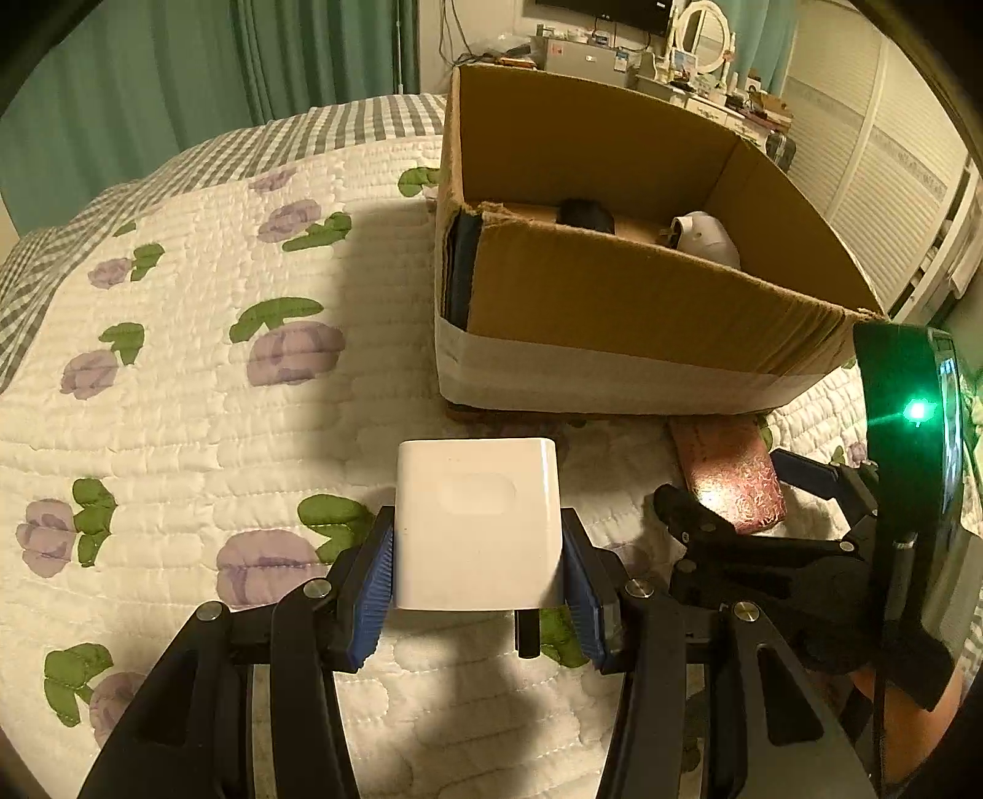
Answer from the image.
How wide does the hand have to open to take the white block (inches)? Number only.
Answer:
1.8
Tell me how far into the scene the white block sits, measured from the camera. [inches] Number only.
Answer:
3.9
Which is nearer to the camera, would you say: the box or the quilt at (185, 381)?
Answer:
box
